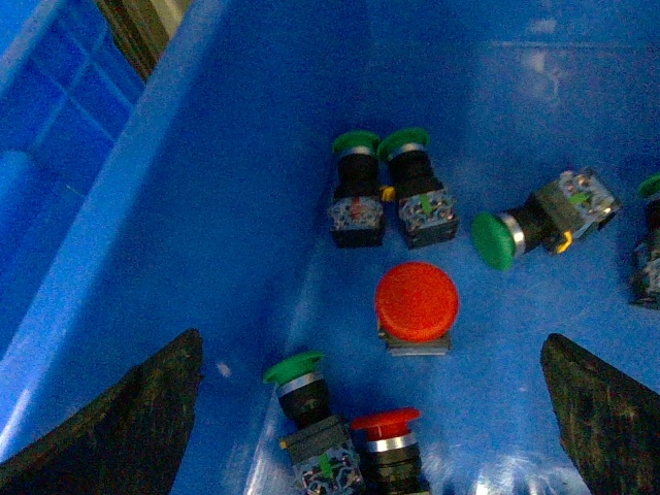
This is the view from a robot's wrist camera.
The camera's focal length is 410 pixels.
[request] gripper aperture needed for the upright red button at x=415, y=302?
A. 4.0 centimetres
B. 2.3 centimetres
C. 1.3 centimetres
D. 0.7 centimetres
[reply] A.
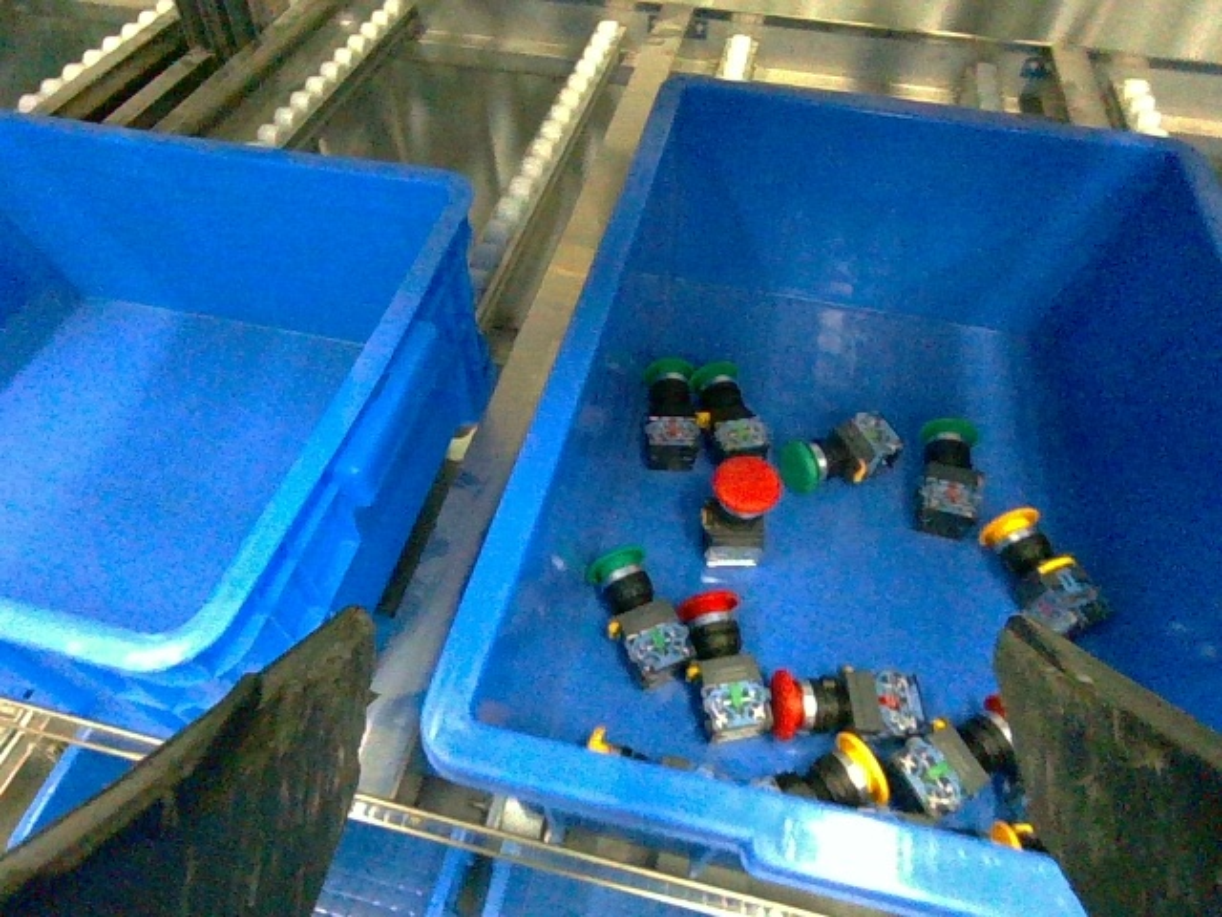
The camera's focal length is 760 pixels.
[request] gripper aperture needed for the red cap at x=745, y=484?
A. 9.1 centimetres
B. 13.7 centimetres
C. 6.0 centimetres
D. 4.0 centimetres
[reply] D.
